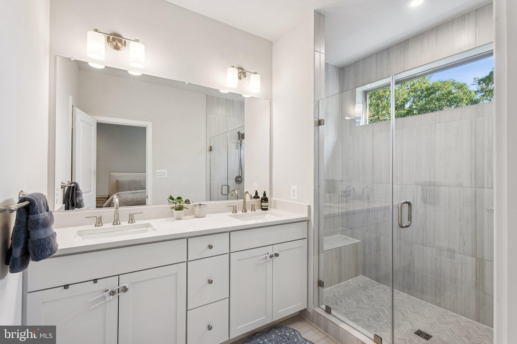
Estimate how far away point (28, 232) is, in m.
0.895
